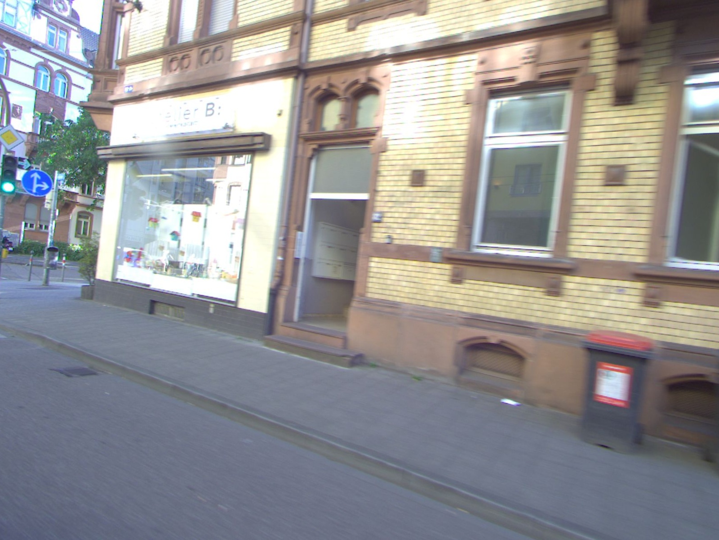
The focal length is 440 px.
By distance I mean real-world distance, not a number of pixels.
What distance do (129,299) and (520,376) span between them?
8153 millimetres

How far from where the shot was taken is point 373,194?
6.83 meters

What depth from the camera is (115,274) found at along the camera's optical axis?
10033 millimetres

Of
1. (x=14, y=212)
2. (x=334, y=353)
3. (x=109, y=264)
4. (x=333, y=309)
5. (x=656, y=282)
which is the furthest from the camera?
(x=14, y=212)

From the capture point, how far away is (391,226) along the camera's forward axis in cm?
663

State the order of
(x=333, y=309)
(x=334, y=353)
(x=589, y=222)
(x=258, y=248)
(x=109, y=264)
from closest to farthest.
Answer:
1. (x=589, y=222)
2. (x=334, y=353)
3. (x=258, y=248)
4. (x=333, y=309)
5. (x=109, y=264)

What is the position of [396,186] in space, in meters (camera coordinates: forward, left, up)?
(6.64, -0.54, 1.19)

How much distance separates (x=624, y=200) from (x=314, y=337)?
4559mm

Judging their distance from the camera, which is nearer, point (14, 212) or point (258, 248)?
point (258, 248)

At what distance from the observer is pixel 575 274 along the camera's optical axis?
531cm

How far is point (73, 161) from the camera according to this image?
3228 cm

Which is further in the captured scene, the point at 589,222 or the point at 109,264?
the point at 109,264

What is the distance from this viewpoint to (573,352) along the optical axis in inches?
204

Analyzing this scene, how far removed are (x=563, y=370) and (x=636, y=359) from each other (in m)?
1.19

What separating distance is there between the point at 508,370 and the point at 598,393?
153 centimetres

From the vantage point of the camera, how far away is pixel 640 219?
5041mm

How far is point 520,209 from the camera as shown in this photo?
10.7 meters

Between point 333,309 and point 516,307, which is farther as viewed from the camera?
point 333,309

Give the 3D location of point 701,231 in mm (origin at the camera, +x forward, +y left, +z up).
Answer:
(8920, -6810, 720)

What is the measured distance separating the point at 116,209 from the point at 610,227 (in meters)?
9.86

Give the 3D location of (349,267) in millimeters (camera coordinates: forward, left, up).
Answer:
(9509, 207, 34)

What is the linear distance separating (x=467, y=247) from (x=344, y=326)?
293cm

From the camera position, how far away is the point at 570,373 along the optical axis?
5.17m
